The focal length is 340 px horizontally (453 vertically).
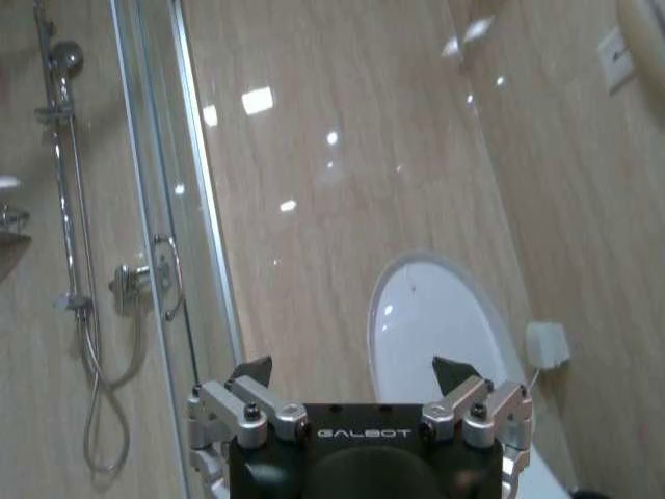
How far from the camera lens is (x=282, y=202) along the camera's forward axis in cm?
126.8

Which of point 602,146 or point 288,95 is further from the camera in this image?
point 288,95

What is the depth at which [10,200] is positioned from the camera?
119.7 centimetres

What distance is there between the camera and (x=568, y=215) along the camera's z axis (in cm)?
99.9

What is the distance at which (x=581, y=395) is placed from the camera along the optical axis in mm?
1069

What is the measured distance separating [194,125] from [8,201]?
680 millimetres

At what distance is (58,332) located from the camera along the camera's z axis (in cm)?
115.0

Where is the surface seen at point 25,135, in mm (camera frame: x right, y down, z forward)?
(-1138, -321, 1230)

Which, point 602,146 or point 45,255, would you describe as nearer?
point 602,146

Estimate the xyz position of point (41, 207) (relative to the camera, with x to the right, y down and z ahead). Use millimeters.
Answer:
(-1059, -122, 1203)

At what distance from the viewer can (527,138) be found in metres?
1.117

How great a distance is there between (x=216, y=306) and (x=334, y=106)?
0.724 metres

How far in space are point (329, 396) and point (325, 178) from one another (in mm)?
602

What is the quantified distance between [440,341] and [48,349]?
1.295 m

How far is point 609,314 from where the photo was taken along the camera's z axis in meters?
0.922

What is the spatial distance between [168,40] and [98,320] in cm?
83.1

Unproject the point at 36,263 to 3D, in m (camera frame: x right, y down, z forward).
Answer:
(-1.052, 0.029, 1.177)

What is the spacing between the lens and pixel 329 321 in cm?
121.7

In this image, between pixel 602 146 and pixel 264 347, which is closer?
pixel 602 146

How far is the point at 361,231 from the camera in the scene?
1.271m

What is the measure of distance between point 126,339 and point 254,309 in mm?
444
